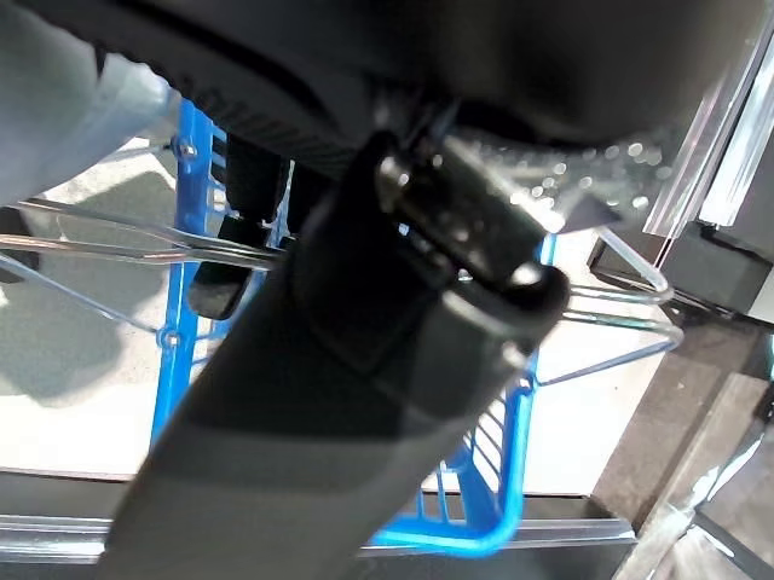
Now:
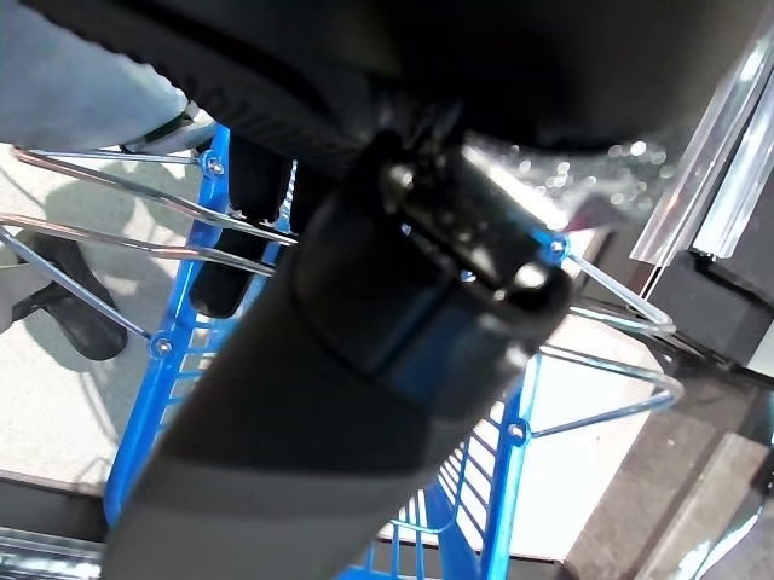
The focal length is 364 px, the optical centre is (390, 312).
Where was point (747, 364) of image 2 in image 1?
[748, 312]
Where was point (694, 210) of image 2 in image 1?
[699, 185]
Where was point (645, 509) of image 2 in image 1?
[660, 444]
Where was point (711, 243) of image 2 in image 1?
[715, 214]
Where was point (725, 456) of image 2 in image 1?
[730, 393]
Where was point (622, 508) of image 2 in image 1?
[639, 445]
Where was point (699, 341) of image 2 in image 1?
[704, 297]
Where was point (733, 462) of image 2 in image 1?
[737, 397]
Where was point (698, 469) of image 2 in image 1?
[706, 406]
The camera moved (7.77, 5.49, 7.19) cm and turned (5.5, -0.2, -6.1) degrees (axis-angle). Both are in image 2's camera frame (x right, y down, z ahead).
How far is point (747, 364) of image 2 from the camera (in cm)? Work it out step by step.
In image 1: (748, 312)
Lens distortion: small
Without the rotation = (748, 312) rotated by (-5.5, 0.2, 6.1) degrees = (750, 386)
Disparity in y = 386 - 364 = 22 px
Pixels from centre = 386 - 312 = 74 px
Depth = (focal length × move down - pixels from centre × move ahead) / disparity = (364 × 5.49 - 74 × 7.19) / 22 = (1998.36 - 532.06) / 22 = 1466.3 / 22 = 66.6 cm
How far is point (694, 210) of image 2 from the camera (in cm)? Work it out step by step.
In image 1: (699, 185)
Lens distortion: small
Without the rotation = (699, 185) rotated by (-5.5, 0.2, 6.1) degrees = (703, 255)
Disparity in y = 255 - 210 = 45 px
Pixels from centre = 255 - 312 = -57 px
Depth = (focal length × move down - pixels from centre × move ahead) / disparity = (364 × 5.49 - (-57) × 7.19) / 45 = (1998.36 - (-409.83)) / 45 = 2408.19 / 45 = 53.5 cm
